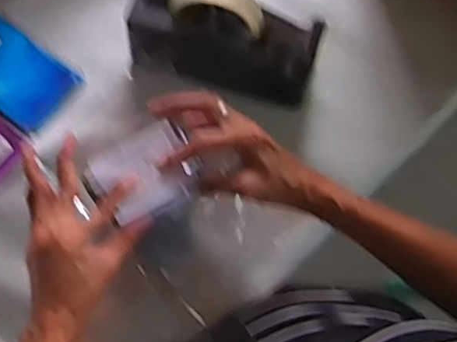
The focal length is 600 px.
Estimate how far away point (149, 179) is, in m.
0.511
